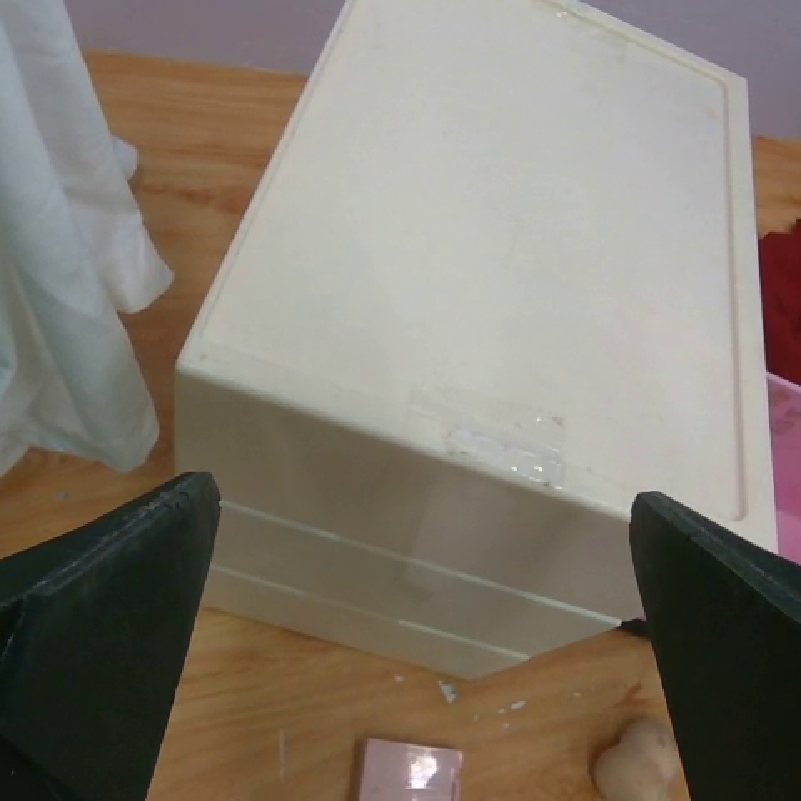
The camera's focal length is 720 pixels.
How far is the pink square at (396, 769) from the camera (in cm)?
37.4
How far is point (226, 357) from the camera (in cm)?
17.8
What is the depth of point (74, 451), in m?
0.272
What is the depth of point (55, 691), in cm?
8.5
